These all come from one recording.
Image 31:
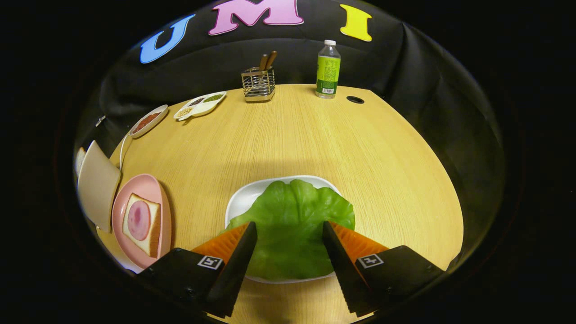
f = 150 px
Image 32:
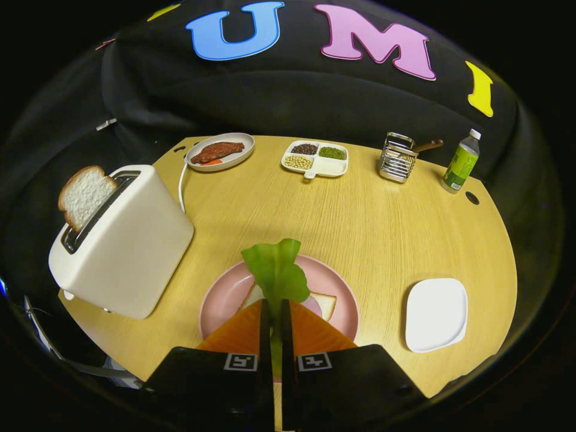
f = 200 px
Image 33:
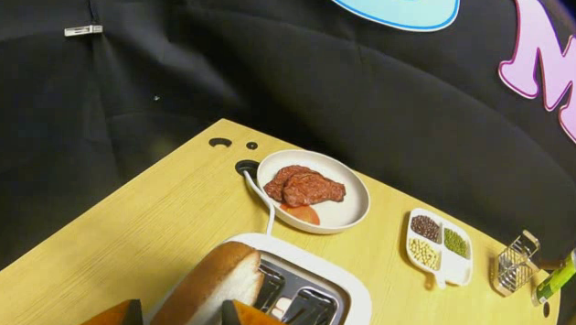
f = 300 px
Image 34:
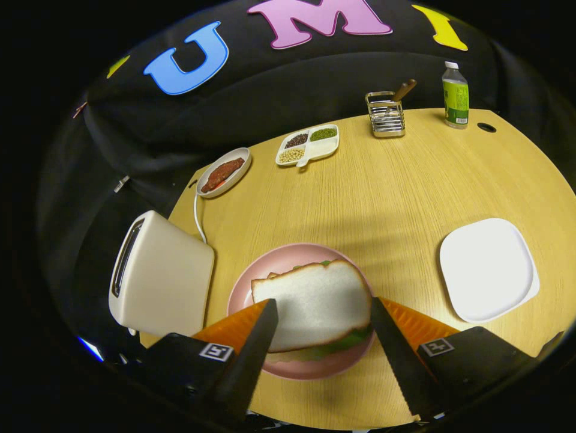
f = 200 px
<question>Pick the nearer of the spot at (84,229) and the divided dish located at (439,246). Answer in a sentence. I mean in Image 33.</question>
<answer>The spot at (84,229) is nearer.</answer>
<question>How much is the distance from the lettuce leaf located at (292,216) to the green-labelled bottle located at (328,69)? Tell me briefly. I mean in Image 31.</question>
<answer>Somewhere around 39.2cm.</answer>
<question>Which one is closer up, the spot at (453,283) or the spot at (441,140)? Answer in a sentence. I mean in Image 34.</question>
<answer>The closer one is the spot at (453,283).</answer>
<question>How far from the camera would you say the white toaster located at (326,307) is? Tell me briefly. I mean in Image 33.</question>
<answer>Depth: 17.2cm.</answer>
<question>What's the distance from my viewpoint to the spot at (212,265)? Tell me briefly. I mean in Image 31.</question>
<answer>Looks like 5.8cm.</answer>
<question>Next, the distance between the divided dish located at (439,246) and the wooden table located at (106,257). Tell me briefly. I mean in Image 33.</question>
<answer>About 53.2cm apart.</answer>
